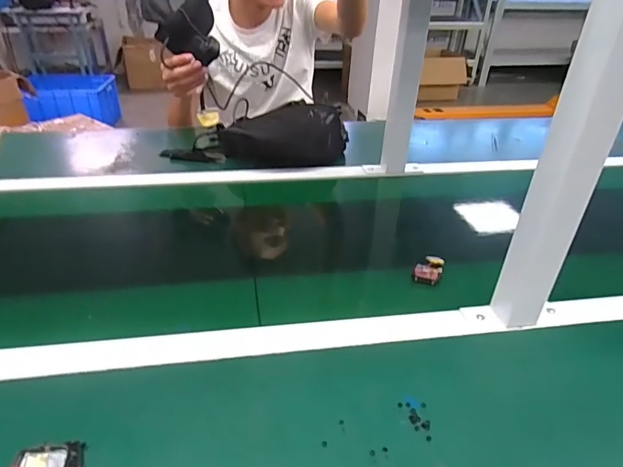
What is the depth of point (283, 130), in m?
0.887
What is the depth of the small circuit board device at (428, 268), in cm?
60.7
